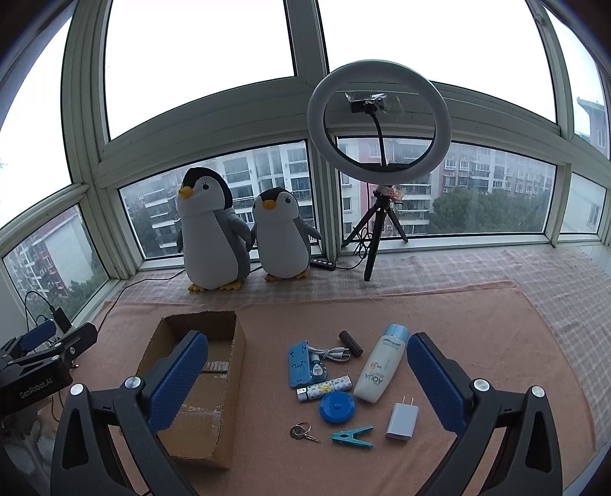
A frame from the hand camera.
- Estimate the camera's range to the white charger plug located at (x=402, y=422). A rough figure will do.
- About 235 mm
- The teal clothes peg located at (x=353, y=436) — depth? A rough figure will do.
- About 241 mm
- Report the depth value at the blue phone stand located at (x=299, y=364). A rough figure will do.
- About 347 mm
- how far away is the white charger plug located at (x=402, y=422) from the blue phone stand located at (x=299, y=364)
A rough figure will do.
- About 181 mm
